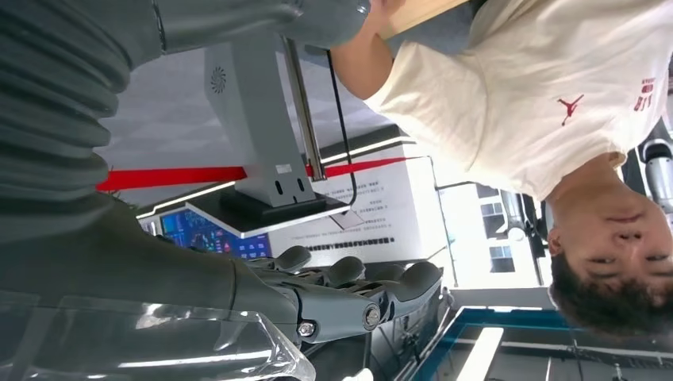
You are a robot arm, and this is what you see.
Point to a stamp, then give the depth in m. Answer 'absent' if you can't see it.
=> absent
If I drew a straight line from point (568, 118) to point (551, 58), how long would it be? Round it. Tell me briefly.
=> approx 0.11 meters
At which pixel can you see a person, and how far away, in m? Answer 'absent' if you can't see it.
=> (556, 86), 0.57 meters
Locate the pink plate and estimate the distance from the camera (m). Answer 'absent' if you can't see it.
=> absent
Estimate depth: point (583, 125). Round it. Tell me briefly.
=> The camera is 0.60 meters from point (583, 125).
